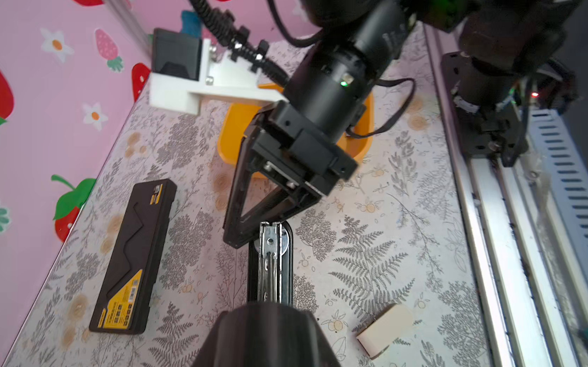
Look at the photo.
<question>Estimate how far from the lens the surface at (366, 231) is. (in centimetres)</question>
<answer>In camera coordinates, the surface at (366, 231) has a depth of 34.7 cm.</answer>
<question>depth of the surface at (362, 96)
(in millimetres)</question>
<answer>The camera sees the surface at (362, 96) at a depth of 176 mm.</answer>
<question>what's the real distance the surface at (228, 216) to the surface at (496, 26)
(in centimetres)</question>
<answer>The distance from the surface at (228, 216) to the surface at (496, 26) is 33.5 cm.</answer>
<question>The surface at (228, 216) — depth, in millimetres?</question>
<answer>In camera coordinates, the surface at (228, 216) has a depth of 175 mm.</answer>
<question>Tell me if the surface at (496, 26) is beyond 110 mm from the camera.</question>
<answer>Yes.</answer>
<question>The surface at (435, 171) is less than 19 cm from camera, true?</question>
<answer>No.</answer>
